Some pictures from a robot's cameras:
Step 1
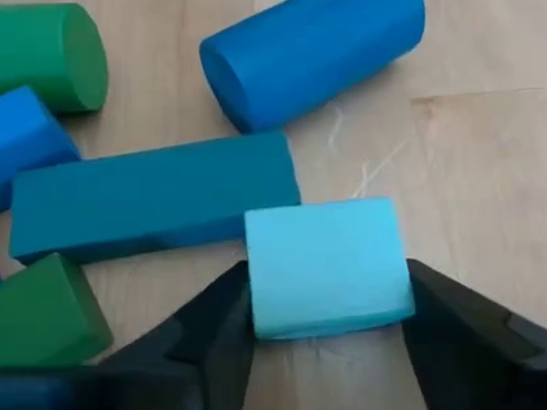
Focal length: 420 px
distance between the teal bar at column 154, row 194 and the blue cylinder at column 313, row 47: 5.5 centimeters.
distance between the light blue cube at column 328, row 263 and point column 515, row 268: 5.4 centimeters.
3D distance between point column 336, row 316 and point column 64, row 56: 9.2 centimeters.
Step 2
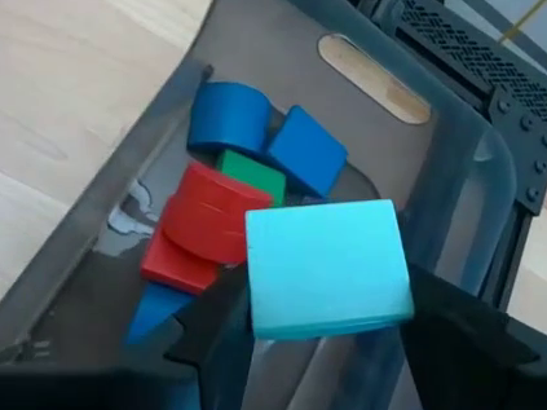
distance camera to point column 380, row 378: 20.1 centimeters.
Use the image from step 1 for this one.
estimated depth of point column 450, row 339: 7.5 centimeters.
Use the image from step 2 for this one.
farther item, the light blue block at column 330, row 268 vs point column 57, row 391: The light blue block at column 330, row 268.
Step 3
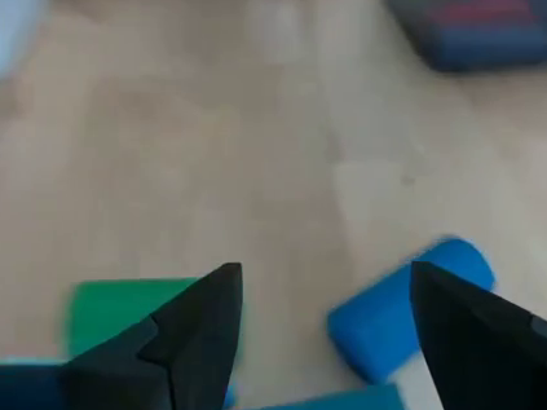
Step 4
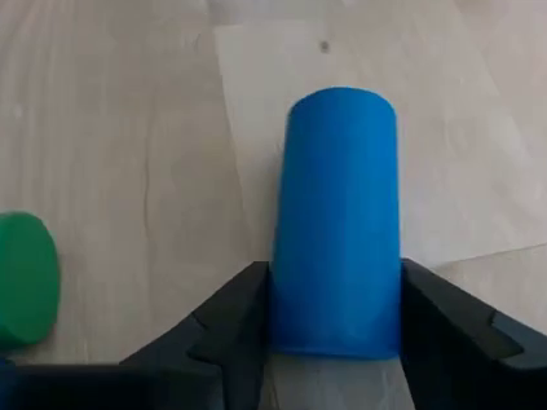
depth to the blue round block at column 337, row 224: 9.1 centimeters.
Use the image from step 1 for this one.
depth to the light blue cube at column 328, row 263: 9.0 centimeters.
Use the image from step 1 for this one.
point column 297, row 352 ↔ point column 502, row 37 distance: 12.2 centimeters.
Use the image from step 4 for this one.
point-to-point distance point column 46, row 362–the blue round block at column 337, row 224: 7.7 centimeters.
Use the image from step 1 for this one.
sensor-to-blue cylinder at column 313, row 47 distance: 10.8 centimeters.
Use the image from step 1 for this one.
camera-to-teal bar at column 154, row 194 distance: 10.1 centimeters.
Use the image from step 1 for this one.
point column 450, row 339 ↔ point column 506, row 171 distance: 6.5 centimeters.
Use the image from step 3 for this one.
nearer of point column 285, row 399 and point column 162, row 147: Point column 285, row 399.
